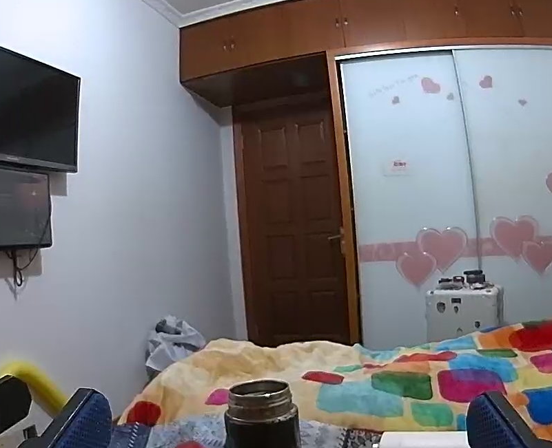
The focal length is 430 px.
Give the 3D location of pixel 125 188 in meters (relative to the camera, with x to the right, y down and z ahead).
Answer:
(-0.773, -0.198, 2.111)

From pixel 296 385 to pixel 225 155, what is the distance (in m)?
2.631

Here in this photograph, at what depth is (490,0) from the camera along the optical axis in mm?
2119

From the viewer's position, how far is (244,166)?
328.5cm

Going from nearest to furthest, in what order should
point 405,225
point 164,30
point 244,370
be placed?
point 244,370
point 405,225
point 164,30

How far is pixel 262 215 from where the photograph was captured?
3.215m

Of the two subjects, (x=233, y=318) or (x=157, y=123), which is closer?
(x=157, y=123)

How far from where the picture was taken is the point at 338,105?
2.418 m

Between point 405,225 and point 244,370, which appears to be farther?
point 405,225

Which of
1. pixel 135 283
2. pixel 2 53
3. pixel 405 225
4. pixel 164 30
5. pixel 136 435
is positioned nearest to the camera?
pixel 136 435

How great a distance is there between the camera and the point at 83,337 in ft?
5.460

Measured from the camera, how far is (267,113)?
10.641 feet

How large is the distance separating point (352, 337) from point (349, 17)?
1933mm

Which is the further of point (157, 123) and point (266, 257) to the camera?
point (266, 257)

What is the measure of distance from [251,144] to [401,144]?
1315 mm

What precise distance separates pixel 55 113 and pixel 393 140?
5.733ft

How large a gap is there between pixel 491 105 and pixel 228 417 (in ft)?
7.777

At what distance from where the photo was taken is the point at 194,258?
8.978 ft

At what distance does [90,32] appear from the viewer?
186.7cm

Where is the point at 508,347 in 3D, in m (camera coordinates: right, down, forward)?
(0.688, 0.346, 1.083)

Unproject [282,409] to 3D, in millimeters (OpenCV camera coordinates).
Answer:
(5, 145, 313)

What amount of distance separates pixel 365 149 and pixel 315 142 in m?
0.762

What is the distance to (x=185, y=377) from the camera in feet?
3.381
